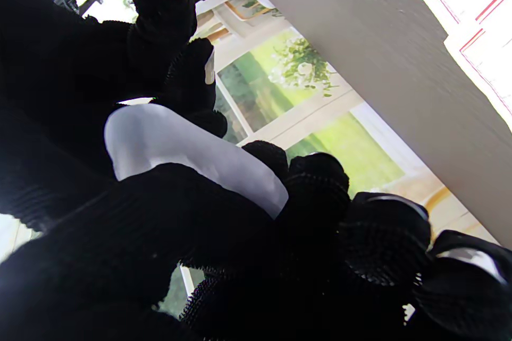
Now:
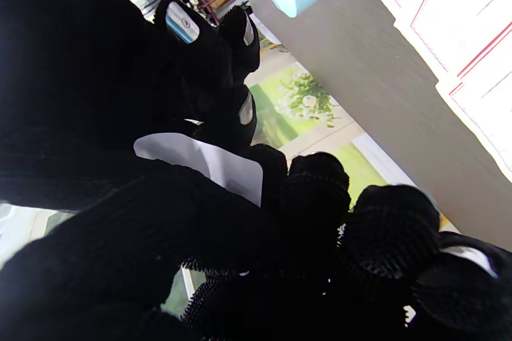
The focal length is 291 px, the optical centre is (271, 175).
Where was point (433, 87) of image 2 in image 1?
[441, 44]
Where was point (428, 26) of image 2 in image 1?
out of view
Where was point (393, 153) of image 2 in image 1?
[394, 122]
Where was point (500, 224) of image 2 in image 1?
[507, 195]
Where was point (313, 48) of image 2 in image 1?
[308, 8]
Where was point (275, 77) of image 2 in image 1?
[267, 44]
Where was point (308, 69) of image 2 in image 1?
[303, 33]
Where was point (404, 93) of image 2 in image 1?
[407, 53]
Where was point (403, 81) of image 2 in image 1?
[407, 39]
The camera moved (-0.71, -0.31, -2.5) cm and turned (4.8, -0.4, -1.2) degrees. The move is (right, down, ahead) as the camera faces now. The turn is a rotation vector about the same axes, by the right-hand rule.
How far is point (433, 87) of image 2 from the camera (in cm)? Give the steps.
Same point in image 1: (441, 44)
Lens distortion: small
With the camera's turn undone = (441, 44) rotated by (-4.8, 0.4, 1.2) degrees = (441, 75)
Disparity in y = 75 − 87 = -12 px
Pixels from centre = 75 − 175 = -100 px
Depth = (focal length × move down − pixels from centre × move ahead) / disparity = (291 × (-0.31) − (-100) × (-2.5)) / (-12) = (-90.21 − 250) / (-12) = -340.21 / (-12) = 28.4 cm
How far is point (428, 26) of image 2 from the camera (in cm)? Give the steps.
Same point in image 1: out of view, so can't triangulate
Depth by eye ≈ 24.1 cm
